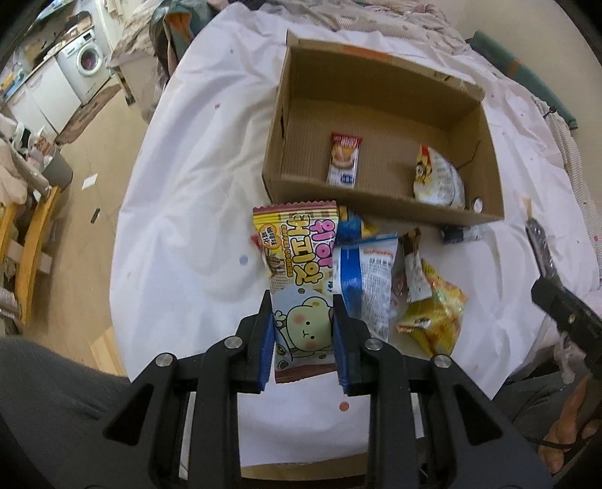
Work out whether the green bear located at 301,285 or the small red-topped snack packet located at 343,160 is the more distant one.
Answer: The small red-topped snack packet
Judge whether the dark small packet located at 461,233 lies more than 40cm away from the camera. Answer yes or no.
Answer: No
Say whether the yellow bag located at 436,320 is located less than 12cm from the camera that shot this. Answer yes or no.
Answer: No
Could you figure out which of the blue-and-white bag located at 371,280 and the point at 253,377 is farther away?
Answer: The blue-and-white bag located at 371,280
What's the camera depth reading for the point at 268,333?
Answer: Around 8.7cm
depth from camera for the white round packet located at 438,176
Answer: Around 25.5cm
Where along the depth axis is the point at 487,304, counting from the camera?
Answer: Around 23.6cm
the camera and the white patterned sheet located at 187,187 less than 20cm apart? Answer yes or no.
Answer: No
